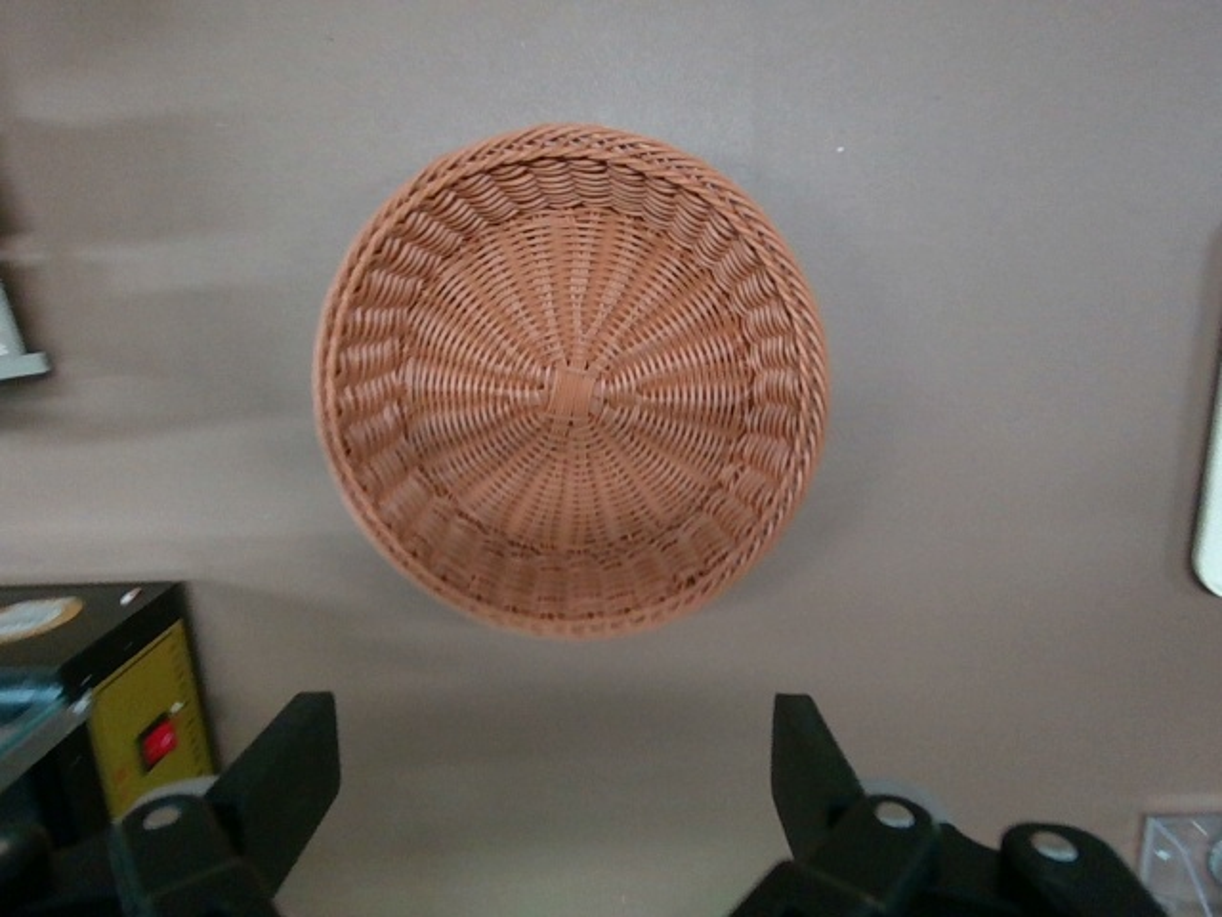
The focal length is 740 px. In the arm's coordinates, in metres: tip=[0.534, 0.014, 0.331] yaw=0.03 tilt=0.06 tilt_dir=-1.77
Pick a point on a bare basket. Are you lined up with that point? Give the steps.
Bare basket: pixel (569, 377)
Spot straight below the gripper: (600, 438)
Offset right in the picture ~ -0.019 m
Offset up in the picture ~ 0.040 m
Picture right, in the arm's axes = (cos(yaw), sin(yaw)) = (cos(0.03), sin(0.03)) = (1.000, 0.030)
Picture up, in the arm's axes = (-sin(yaw), cos(yaw)) = (-0.030, 1.000)
Move = offset right * picture right + offset up * picture up = -0.019 * (1.000, 0.030) + 0.040 * (-0.030, 1.000) = (-0.020, 0.039) m
New position = tip + move = (0.534, 0.014) + (-0.020, 0.039) = (0.514, 0.053) m
Distance to move = sqrt((-0.020)**2 + 0.039**2) = 0.044 m
Lined up (within 0.02 m)? 0.044 >= 0.02, so no
